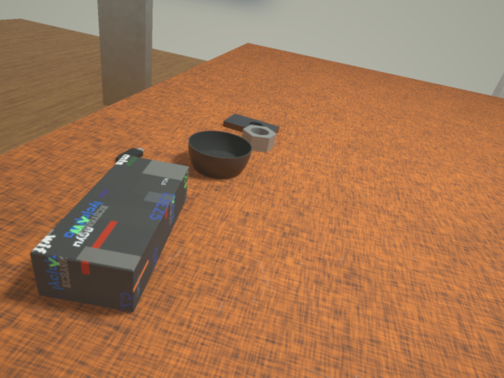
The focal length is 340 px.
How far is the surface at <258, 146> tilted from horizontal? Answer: 90 degrees
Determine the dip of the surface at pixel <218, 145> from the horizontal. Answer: 74 degrees
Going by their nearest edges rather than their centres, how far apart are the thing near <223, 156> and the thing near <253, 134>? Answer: 3 cm
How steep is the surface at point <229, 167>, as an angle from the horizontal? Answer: 78 degrees
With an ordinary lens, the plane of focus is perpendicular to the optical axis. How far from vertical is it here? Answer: 31 degrees
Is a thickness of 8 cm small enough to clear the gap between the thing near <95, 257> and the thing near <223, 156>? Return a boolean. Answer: False
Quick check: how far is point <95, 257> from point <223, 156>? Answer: 22 cm
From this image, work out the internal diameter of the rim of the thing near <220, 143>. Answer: 7 cm
